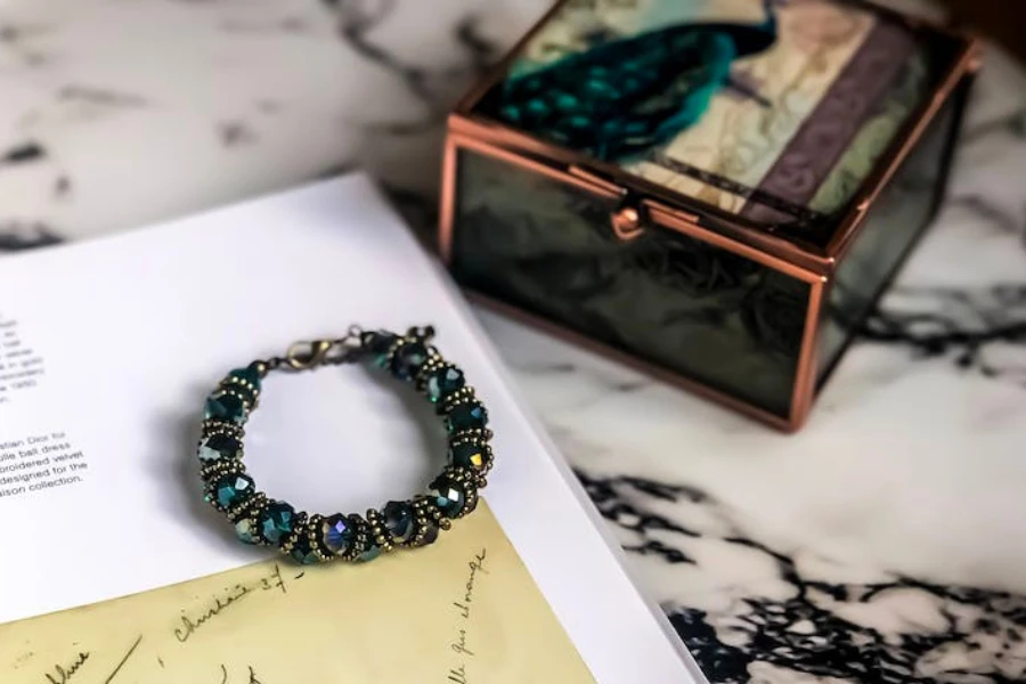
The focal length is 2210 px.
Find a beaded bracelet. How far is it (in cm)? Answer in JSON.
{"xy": [340, 526], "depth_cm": 51.5}
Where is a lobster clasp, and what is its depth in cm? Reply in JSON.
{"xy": [324, 351], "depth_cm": 55.9}
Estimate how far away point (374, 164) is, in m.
0.625
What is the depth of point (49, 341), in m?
0.562
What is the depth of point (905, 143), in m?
0.559
